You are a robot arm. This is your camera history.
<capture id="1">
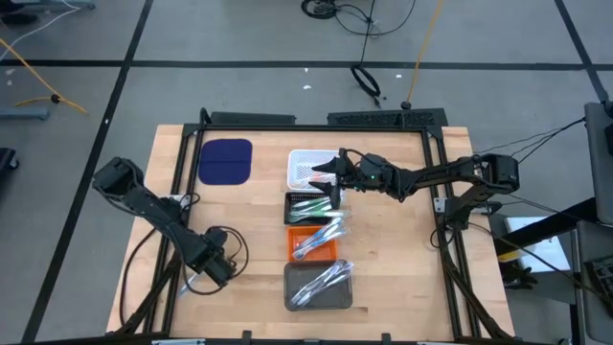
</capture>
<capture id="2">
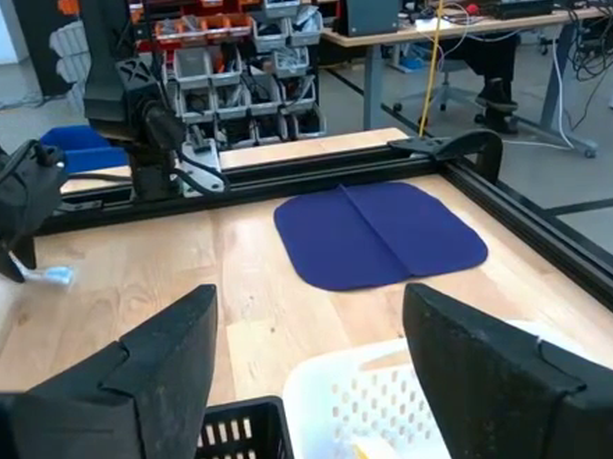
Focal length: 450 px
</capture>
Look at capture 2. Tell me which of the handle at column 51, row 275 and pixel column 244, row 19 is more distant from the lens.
pixel column 244, row 19

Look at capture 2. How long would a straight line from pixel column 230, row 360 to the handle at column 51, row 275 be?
23.1 cm

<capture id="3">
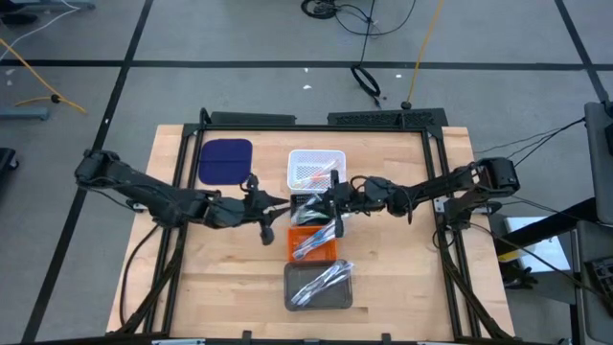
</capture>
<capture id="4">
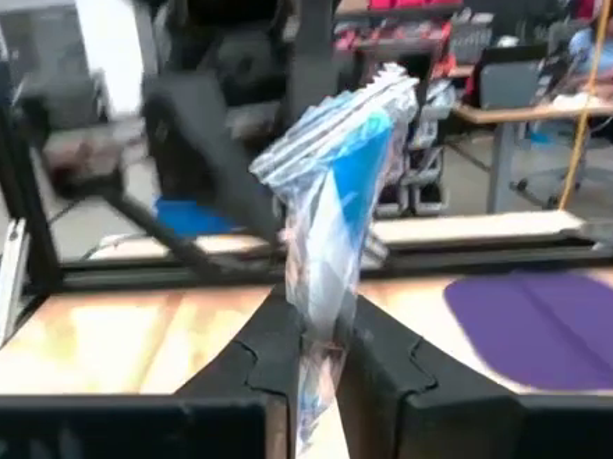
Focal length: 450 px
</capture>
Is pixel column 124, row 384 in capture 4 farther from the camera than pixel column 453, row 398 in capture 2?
yes

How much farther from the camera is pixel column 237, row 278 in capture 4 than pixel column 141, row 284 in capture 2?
13.3 cm

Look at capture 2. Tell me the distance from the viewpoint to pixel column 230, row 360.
34.0 cm

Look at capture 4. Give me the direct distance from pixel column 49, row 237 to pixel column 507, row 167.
240.4 cm

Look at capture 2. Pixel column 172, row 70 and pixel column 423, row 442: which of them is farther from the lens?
pixel column 172, row 70

